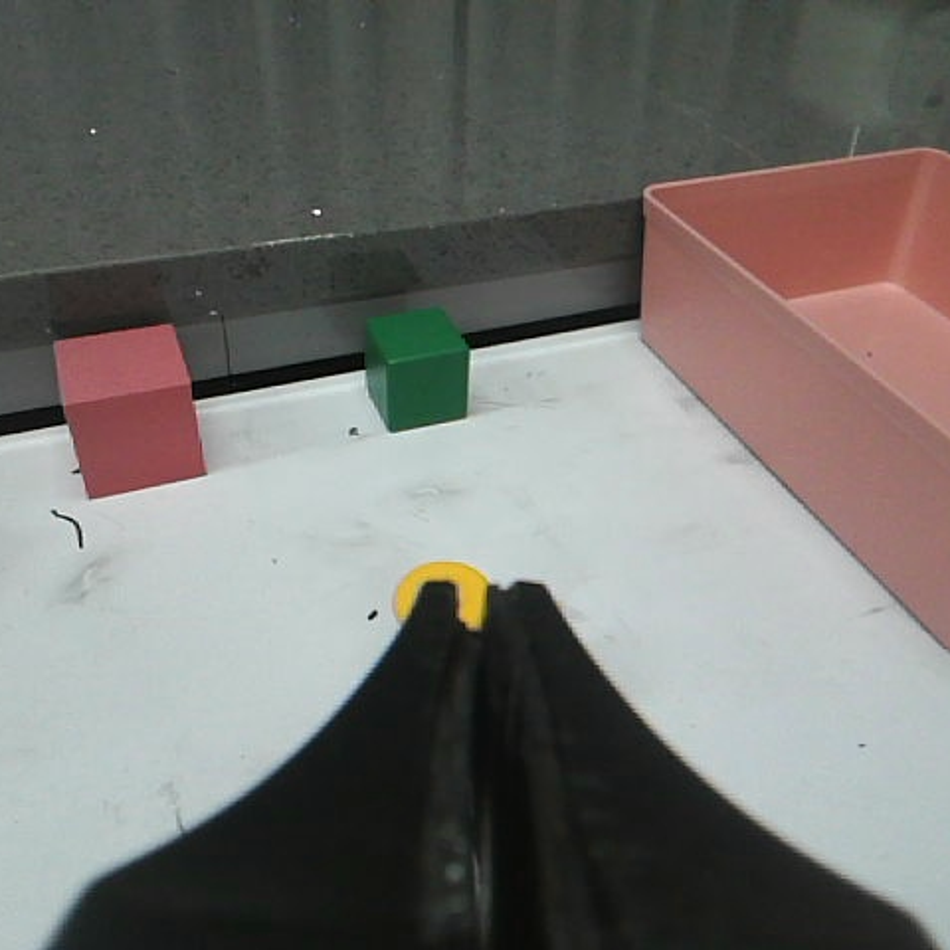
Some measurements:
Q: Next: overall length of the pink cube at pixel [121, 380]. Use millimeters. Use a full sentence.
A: Tip to tip, the pink cube at pixel [121, 380] measures about 81 millimeters.
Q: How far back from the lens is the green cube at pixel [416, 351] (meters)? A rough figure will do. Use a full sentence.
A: The green cube at pixel [416, 351] lies at roughly 0.54 meters from the camera.
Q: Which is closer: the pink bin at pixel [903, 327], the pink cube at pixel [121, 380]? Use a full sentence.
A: Measured from the camera, the closer of the pink bin at pixel [903, 327] and the pink cube at pixel [121, 380] is the pink cube.
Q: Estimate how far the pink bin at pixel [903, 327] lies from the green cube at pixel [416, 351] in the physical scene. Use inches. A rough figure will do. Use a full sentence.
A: The estimated distance from the pink bin at pixel [903, 327] to the green cube at pixel [416, 351] is 14 inches.
